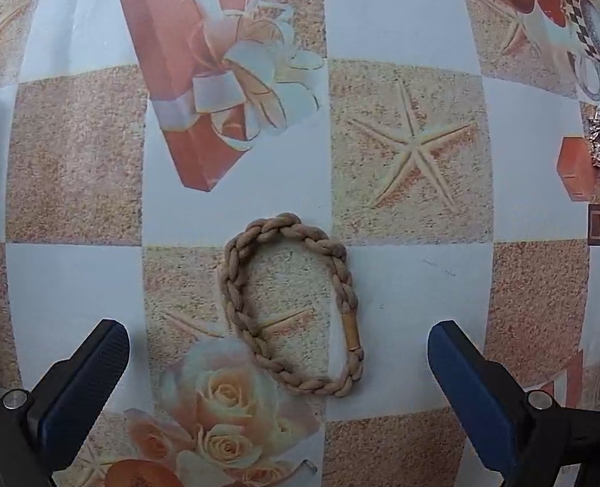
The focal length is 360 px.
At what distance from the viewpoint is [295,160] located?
0.392 ft

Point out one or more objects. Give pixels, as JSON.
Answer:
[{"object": "tan braided bracelet", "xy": [294, 305]}]

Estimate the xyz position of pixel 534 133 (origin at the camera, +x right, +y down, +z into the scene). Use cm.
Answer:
(10.3, -4.5, 12.7)

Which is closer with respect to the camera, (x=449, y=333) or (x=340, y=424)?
(x=449, y=333)

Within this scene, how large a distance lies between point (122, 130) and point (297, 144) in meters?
0.06

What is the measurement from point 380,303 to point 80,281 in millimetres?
110

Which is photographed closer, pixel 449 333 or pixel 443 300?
pixel 449 333

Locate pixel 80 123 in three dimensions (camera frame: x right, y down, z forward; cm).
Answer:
(-8.2, -4.4, 11.2)

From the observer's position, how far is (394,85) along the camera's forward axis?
0.12 metres

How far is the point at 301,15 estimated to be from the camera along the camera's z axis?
11.6cm

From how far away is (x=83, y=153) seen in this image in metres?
0.11

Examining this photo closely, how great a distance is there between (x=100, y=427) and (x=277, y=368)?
0.268 ft

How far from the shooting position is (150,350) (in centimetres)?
11.9

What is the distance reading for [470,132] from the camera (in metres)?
0.12

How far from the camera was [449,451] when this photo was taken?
133 millimetres

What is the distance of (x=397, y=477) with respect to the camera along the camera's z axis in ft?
0.43

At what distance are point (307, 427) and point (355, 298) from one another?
0.180ft
